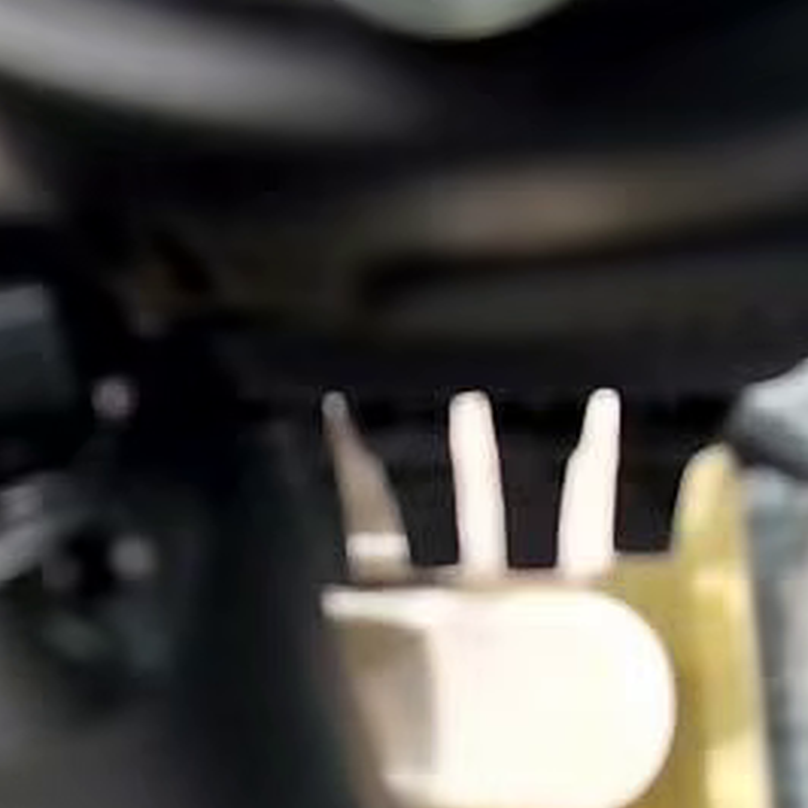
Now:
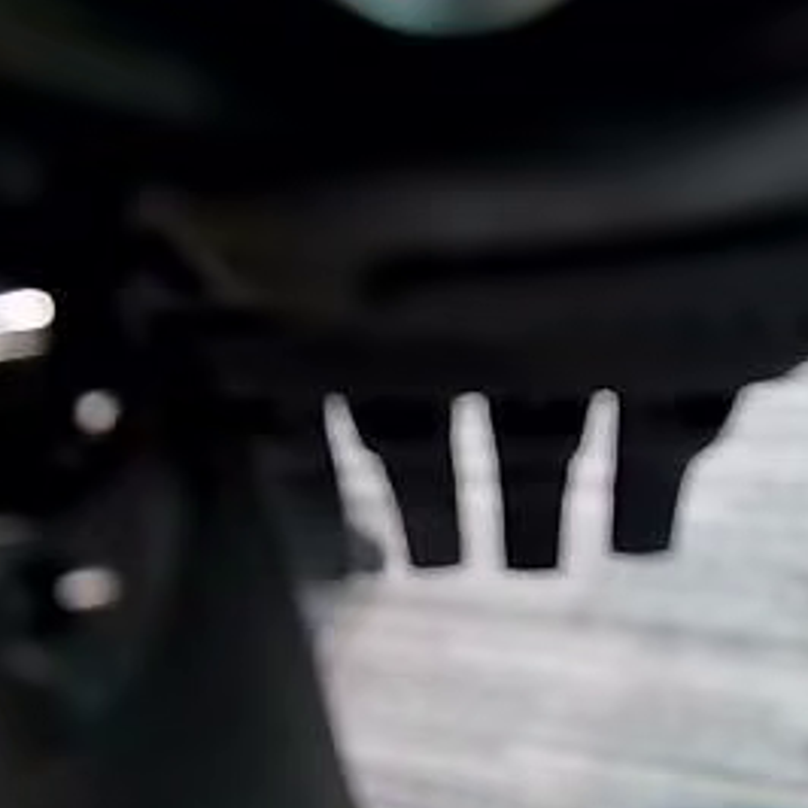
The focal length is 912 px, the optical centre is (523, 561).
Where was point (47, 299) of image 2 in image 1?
moved
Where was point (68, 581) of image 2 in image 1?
moved
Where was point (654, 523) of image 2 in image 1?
on the gripper
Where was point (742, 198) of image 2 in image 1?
on the gripper
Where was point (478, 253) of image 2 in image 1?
on the gripper
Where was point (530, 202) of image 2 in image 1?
on the gripper
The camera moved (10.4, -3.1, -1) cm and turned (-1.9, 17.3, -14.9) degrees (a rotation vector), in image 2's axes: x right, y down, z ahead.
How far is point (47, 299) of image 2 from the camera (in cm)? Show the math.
In image 1: it moved, so can't triangulate
Depth ≈ 6.0 cm
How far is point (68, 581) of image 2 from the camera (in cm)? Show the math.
In image 1: it moved, so can't triangulate
Depth ≈ 6.1 cm
